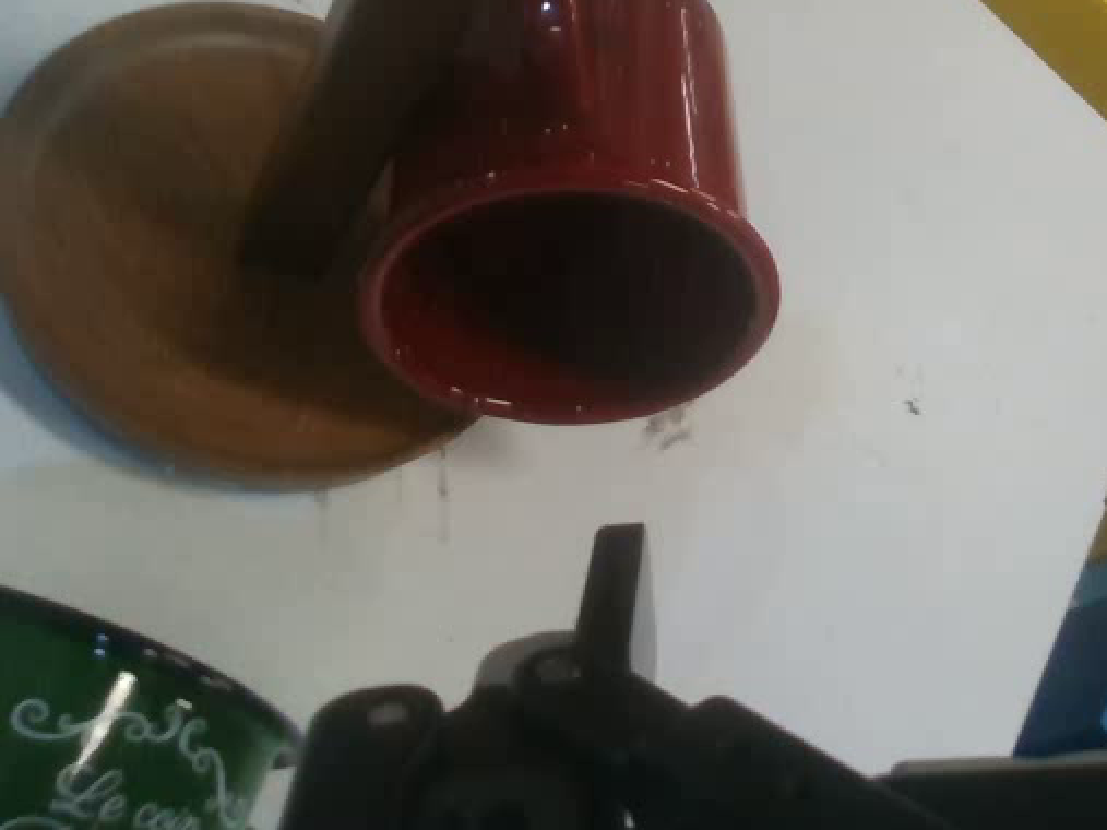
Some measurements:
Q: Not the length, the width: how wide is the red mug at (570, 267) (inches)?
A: Roughly 3.6 in.
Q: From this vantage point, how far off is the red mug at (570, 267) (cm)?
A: The red mug at (570, 267) sits about 38.7 cm away.
